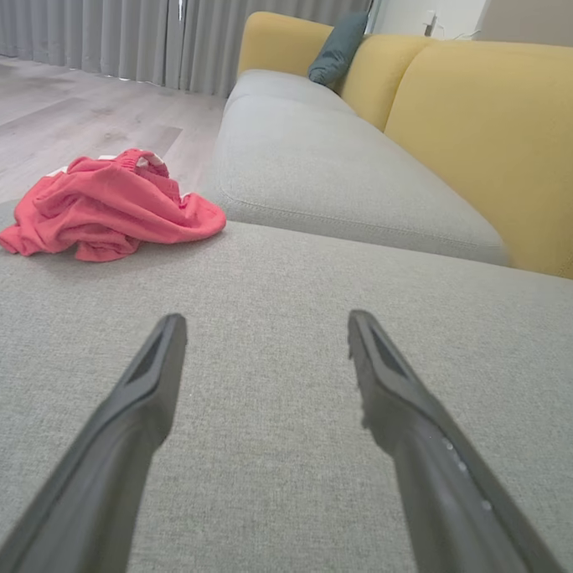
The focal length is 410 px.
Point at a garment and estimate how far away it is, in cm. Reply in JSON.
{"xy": [103, 205], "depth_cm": 33.5}
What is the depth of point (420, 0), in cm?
222.6
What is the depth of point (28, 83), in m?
2.599
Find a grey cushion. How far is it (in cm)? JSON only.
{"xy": [308, 173], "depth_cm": 73.4}
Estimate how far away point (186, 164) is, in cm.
181.2
